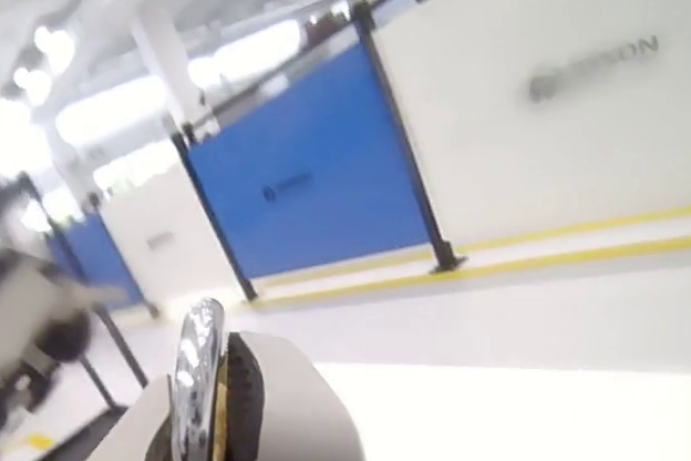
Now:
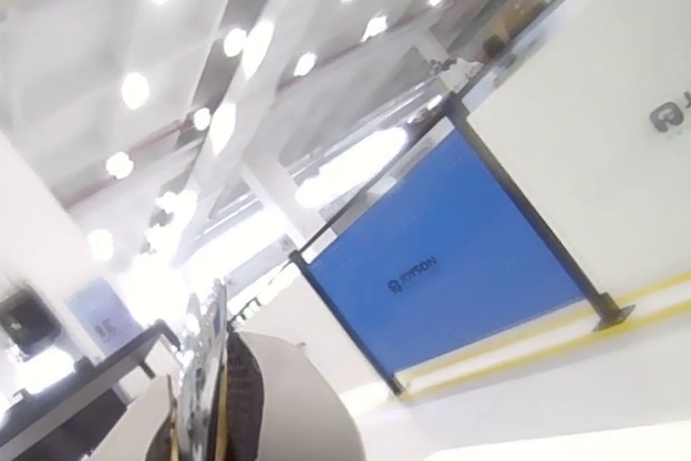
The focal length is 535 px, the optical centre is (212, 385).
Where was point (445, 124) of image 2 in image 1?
[348, 36]
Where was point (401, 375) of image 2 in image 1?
[257, 282]
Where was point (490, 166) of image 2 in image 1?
[380, 93]
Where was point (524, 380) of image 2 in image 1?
[365, 307]
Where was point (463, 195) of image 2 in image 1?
[350, 115]
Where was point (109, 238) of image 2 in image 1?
out of view
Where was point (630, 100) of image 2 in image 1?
[517, 61]
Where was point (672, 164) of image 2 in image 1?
[533, 134]
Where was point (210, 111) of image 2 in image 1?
out of view
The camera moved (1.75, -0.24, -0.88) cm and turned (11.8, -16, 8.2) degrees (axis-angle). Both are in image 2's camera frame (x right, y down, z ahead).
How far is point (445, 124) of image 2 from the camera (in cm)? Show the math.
Match in image 1: (348, 36)
Lens distortion: too large to triangulate
Depth ≈ 228.5 cm
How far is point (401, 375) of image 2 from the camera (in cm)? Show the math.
Match in image 1: (257, 282)
Lens distortion: small
Without the rotation = (257, 282) rotated by (-11.8, 16, -8.2) degrees = (404, 374)
Shift in x = 404 - 401 = 3 px, too small to triangulate
Depth ≈ 357.6 cm
